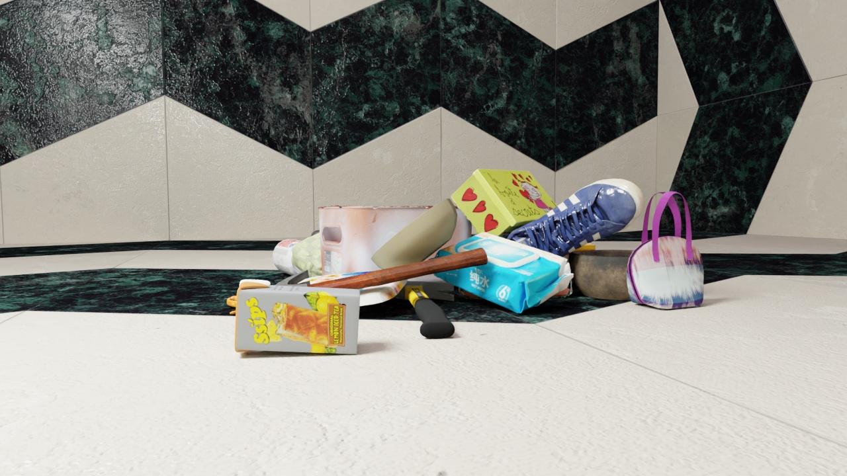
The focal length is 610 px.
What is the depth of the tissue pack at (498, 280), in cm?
92.7
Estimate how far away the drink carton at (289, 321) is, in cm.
63.6
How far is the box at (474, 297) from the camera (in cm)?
100.2
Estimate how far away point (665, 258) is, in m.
0.870
